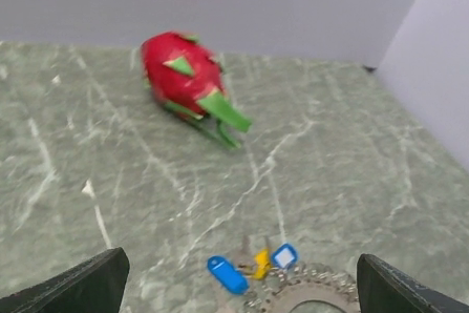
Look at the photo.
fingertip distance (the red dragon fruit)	40 cm
